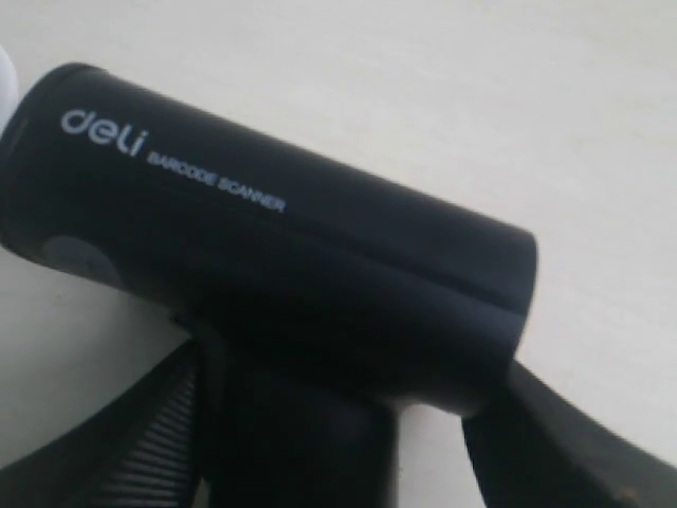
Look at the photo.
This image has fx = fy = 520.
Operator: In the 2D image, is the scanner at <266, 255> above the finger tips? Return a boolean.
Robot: True.
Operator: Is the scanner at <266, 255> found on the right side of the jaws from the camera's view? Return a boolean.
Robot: False
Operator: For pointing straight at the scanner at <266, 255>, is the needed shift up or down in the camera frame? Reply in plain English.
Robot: Go up to aim at the scanner at <266, 255>.
